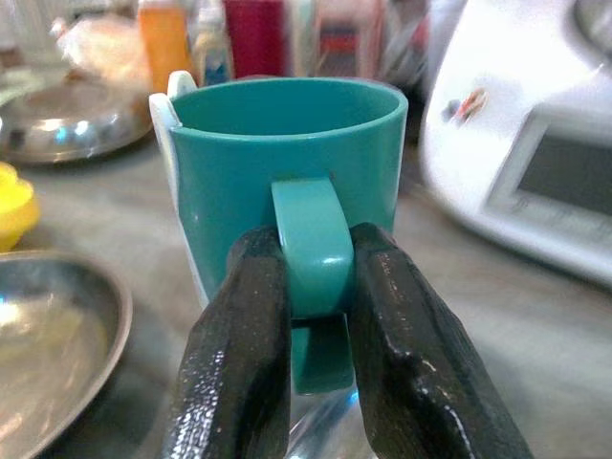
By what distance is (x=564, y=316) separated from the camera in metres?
0.228

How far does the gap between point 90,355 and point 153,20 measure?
1.236ft

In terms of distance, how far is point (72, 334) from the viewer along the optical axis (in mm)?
200

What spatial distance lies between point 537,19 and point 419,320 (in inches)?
12.41

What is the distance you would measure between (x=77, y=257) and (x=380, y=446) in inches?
8.42

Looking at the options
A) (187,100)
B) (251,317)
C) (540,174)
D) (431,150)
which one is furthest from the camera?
(431,150)

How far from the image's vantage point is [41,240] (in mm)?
295

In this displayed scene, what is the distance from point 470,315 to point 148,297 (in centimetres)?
19.6

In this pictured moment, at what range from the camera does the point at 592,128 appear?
0.800 ft

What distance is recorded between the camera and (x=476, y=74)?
0.294 metres

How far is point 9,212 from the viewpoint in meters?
0.234

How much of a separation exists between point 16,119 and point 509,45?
0.464 m

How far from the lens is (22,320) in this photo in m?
0.209

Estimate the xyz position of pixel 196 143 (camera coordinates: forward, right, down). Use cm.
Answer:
(9.8, -2.8, -2.0)

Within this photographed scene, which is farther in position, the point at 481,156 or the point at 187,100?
the point at 481,156

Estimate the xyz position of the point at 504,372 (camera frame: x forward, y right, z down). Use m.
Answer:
(0.196, 0.100, 0.076)

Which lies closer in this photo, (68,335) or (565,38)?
(68,335)

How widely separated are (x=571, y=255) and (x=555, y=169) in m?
0.056

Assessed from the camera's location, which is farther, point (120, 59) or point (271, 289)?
point (120, 59)

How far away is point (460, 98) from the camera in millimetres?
295

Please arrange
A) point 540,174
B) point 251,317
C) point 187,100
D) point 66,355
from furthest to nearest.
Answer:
point 540,174
point 66,355
point 187,100
point 251,317

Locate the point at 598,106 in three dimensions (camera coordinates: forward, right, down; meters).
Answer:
(0.246, 0.185, -0.074)

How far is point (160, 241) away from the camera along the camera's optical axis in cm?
29.3
